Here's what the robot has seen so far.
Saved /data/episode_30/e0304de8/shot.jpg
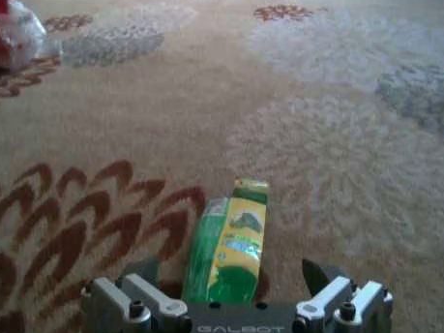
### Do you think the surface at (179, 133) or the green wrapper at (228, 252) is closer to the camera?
The green wrapper at (228, 252).

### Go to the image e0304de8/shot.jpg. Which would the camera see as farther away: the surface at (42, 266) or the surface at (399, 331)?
The surface at (42, 266).

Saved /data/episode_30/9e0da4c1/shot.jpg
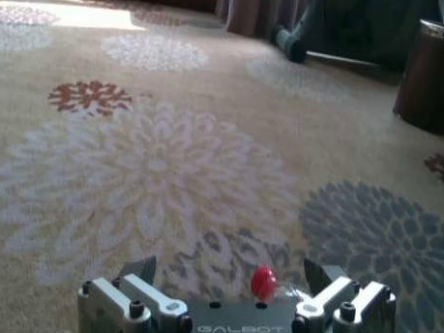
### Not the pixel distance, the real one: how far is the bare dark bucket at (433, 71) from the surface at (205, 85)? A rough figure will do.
29 inches.

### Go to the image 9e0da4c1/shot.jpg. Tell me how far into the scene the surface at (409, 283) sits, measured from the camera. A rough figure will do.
19 inches.

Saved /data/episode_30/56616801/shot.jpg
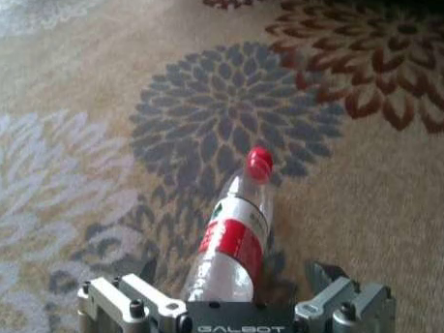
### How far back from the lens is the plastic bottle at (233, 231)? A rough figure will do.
12 inches.

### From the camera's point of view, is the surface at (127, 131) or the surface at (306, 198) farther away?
The surface at (127, 131).

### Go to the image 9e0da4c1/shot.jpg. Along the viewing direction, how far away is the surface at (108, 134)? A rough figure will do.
27 inches.

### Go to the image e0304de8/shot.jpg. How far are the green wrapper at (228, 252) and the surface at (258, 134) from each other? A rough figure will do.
9 inches.

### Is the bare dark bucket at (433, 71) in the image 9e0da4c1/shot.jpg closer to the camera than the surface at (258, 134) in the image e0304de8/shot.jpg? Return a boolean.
False

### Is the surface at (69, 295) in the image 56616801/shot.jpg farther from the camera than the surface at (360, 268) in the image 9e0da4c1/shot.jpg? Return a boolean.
False

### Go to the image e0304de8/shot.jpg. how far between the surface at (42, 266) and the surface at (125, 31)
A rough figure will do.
31 inches.

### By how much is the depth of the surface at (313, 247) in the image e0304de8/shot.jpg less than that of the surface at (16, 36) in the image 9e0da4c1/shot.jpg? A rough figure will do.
31 inches.

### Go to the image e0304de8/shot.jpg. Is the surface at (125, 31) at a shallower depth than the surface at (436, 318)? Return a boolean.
False

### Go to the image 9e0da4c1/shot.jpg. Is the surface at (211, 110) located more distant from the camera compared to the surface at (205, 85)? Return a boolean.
False

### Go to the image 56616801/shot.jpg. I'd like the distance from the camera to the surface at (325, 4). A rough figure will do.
29 inches.

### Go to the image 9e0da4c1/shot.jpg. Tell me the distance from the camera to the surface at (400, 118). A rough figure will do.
43 inches.

